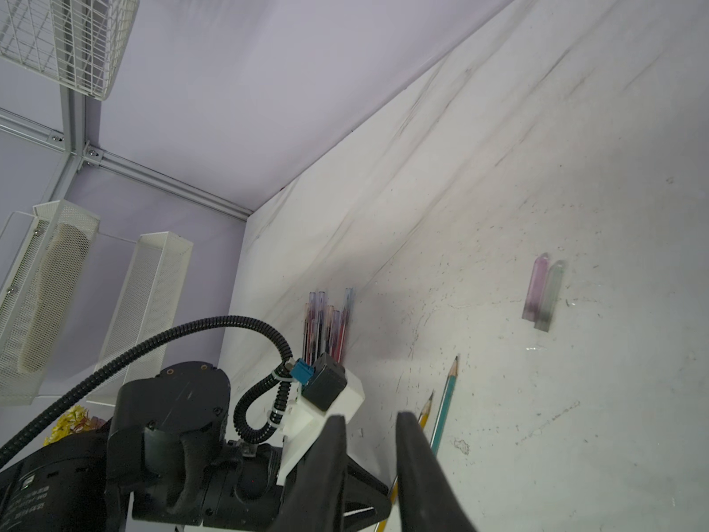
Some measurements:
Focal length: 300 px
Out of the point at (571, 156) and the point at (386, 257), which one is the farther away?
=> The point at (386, 257)
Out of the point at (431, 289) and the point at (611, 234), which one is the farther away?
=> The point at (431, 289)
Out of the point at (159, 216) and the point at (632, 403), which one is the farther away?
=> The point at (159, 216)
